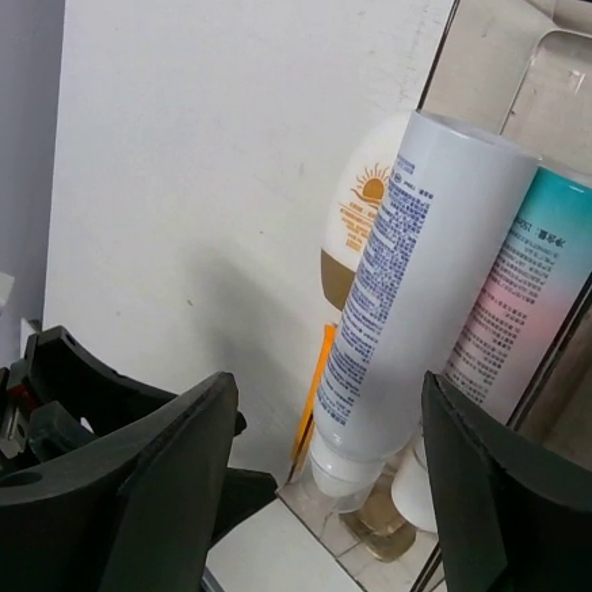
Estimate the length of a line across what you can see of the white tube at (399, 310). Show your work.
Real size ≈ 4.0 cm
Edges: (351, 292), (458, 332)
Size in pixels = √((458 − 351)² + (332 − 292)²) = 114 px
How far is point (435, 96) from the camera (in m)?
0.177
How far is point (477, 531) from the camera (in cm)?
8.8
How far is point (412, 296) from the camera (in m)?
0.172
